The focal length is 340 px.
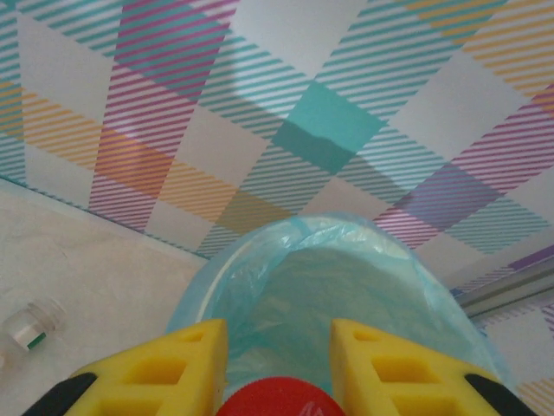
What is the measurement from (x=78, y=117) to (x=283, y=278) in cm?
29.5

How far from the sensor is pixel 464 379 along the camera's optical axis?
6.0cm

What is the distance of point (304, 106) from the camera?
1.115 feet

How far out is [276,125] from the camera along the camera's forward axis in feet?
1.185

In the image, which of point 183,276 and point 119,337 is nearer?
point 119,337

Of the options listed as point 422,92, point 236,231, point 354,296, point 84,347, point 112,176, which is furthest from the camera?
point 236,231

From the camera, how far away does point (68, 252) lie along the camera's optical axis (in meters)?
0.454

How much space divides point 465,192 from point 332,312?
20.9 centimetres

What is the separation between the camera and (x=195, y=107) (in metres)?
0.357

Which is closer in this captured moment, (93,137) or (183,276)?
(93,137)

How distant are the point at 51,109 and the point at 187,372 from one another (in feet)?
1.383

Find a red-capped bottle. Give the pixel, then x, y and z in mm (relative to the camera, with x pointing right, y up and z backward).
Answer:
(277, 400), at (1, -39, -68)

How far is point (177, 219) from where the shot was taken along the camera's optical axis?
50.4 cm

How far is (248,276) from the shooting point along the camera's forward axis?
0.228 metres

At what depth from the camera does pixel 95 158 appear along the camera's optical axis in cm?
43.2

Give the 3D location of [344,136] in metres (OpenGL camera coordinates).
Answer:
(0.076, 0.077, -0.360)

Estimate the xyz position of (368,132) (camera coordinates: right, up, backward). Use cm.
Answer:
(9.9, 8.0, -35.2)

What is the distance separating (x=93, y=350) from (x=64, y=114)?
0.281 m
